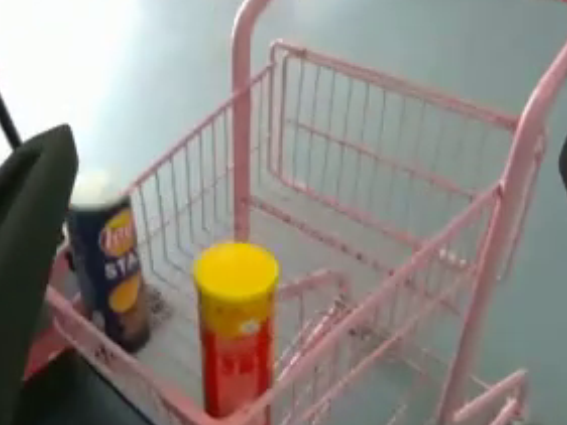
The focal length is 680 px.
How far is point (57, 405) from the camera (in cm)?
126.1
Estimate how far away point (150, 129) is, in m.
2.240
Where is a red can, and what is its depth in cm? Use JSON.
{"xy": [233, 343], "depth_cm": 54.3}
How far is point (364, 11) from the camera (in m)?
2.671
